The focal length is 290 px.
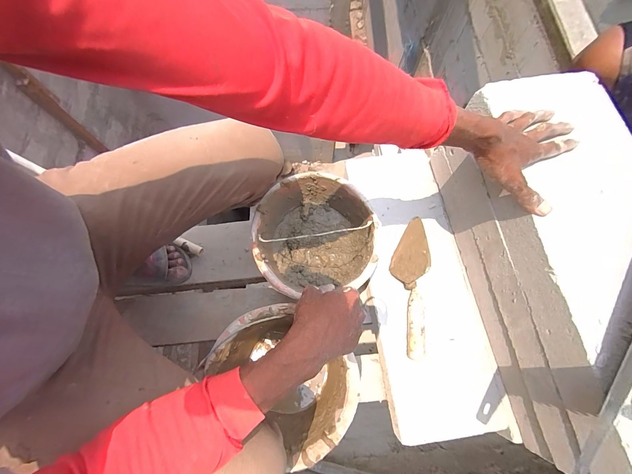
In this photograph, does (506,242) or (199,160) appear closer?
(199,160)

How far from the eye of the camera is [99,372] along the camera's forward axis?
1.246 feet

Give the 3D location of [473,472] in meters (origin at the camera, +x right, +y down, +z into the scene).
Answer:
(0.404, 0.604, 0.736)

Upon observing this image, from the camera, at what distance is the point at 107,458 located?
10.36 inches

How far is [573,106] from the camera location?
1.556 feet

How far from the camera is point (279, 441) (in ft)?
1.174

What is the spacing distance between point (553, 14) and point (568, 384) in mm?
1366

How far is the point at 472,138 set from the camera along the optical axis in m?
0.352

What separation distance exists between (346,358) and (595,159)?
19.56 inches

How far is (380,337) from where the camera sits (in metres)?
0.580

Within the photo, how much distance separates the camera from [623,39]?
1.573 ft

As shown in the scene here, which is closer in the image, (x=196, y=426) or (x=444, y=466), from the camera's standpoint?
(x=196, y=426)

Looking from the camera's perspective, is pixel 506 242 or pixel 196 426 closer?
pixel 196 426

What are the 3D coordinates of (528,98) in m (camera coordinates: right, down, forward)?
(0.353, -0.230, 0.476)

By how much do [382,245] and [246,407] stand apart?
444 millimetres

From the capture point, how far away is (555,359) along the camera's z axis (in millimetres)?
403

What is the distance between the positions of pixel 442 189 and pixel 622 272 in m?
0.328

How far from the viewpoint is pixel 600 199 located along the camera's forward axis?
0.417 meters

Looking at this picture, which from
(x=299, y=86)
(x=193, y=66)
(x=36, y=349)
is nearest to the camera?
(x=193, y=66)

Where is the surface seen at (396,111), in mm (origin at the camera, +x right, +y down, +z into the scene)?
(80, -124, 284)

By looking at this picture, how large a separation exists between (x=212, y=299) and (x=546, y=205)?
0.667 metres

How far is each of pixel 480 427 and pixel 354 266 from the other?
1.211ft

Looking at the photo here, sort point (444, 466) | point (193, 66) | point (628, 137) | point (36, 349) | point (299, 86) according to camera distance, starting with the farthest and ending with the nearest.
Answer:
point (444, 466) > point (628, 137) > point (36, 349) > point (299, 86) > point (193, 66)
